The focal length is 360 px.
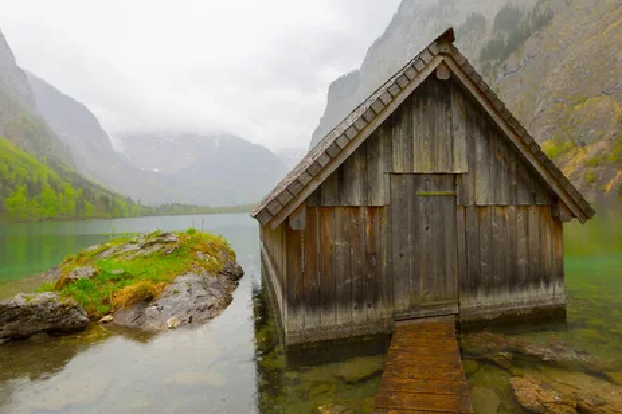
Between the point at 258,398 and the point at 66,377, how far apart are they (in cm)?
484

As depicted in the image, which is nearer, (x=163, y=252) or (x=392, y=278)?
(x=392, y=278)

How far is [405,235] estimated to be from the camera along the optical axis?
8.54m

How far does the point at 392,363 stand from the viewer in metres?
6.65

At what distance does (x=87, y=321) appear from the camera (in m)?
12.1

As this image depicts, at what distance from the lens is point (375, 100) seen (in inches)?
300

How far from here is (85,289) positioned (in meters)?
13.6

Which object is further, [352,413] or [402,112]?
[402,112]

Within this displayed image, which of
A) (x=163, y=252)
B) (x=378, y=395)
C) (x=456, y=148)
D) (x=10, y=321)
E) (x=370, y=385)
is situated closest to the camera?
(x=378, y=395)

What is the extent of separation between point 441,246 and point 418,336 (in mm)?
2288

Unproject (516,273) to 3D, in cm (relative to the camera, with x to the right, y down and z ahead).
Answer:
(556, 178, 925)

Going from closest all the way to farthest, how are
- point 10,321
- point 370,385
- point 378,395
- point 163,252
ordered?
point 378,395, point 370,385, point 10,321, point 163,252

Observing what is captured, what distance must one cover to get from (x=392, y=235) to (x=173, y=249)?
12125 mm

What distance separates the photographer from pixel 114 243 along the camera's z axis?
19895 millimetres

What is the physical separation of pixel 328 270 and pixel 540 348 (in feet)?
18.0

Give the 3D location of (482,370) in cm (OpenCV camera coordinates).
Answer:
(373, 350, 753)

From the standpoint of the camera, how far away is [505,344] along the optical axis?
27.9 ft

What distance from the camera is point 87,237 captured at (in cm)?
5093

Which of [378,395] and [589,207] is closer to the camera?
[378,395]

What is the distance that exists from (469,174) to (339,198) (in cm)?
351

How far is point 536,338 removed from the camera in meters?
8.91

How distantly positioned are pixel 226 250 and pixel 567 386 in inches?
750

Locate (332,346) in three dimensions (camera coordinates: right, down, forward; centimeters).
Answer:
(53, 315, 823)
